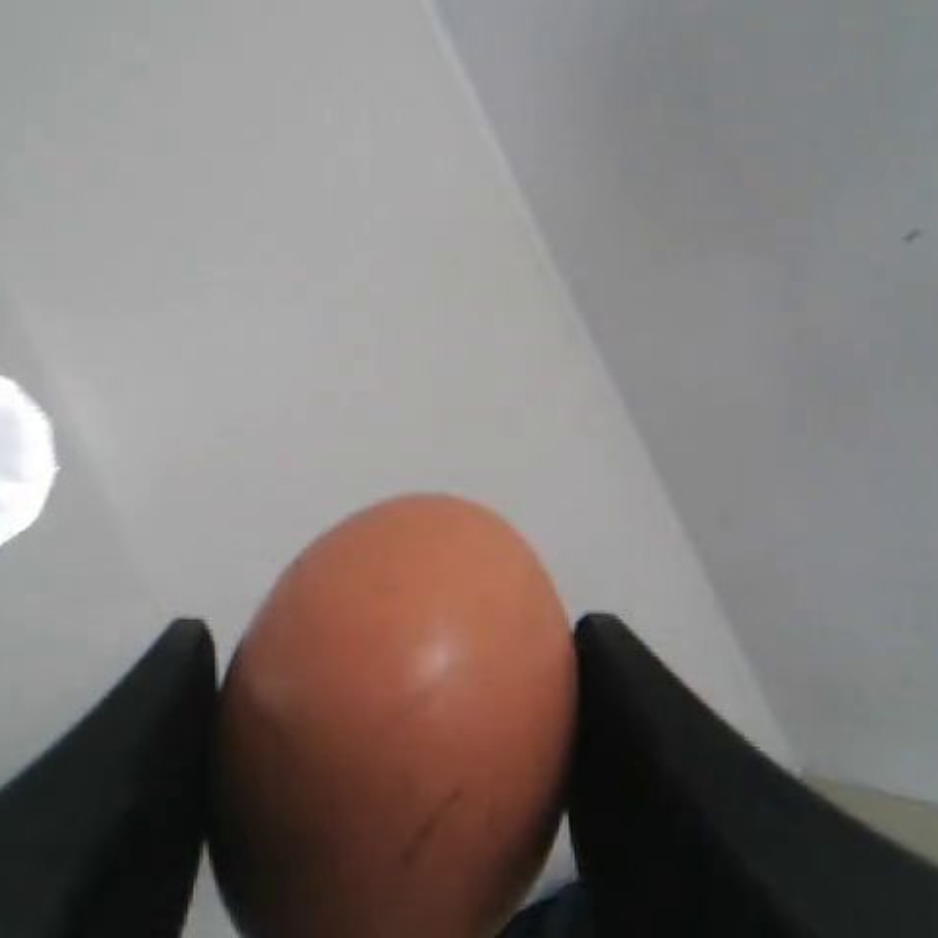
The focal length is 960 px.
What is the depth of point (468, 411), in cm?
76.1
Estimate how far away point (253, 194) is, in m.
0.702
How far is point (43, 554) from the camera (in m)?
0.599
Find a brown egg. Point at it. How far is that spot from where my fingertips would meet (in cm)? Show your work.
Where the fingertips would meet: pixel (393, 683), depth: about 12.0 cm
Brown egg: pixel (397, 714), depth: about 9.1 cm
Ahead = object depth - fingertip depth = 9.1 - 12.0 = -2.9 cm
Right of the fingertips: about 0.1 cm
Down from the fingertips: about -0.5 cm
Total distance = sqrt(ahead^2 + right^2 + down^2) = sqrt((-2.9)^2 + 0.1^2 + (-0.5)^2) = 2.9 cm
